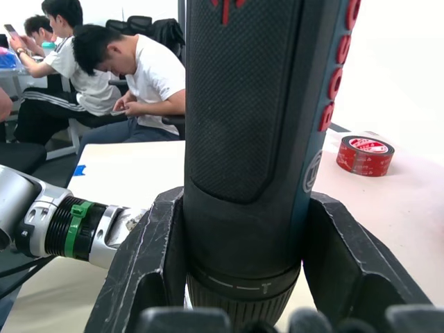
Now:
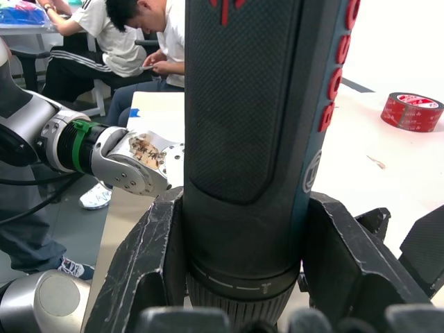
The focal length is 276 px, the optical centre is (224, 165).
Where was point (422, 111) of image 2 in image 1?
[372, 156]
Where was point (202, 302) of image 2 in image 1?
on the gripper
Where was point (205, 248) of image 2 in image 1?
on the gripper
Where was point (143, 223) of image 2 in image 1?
on the gripper
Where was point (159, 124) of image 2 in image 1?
[102, 183]
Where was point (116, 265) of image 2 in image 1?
on the gripper
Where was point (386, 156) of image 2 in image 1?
hidden
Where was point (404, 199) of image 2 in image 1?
hidden
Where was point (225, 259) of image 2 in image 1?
on the gripper
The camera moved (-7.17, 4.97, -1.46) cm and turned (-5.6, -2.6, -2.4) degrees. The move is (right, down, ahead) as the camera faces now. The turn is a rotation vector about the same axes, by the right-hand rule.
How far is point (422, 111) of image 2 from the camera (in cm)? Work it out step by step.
Match in image 1: (372, 156)
Lens distortion: small
Without the rotation = (372, 156) rotated by (5.6, 2.6, 2.4) degrees = (390, 135)
Parallax in x = 390 - 422 = -32 px
Pixels from centre = 390 - 224 = 166 px
Depth = (focal length * move right - pixels from centre * move ahead) / parallax = (276 * (-7.17) - 166 * (-1.46)) / (-32) = (-1978.92 - (-242.36)) / (-32) = -1736.56 / (-32) = 54.3 cm
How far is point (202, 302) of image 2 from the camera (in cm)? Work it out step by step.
Match in image 1: it moves with the camera, so can't triangulate
Estimated depth: about 8.3 cm
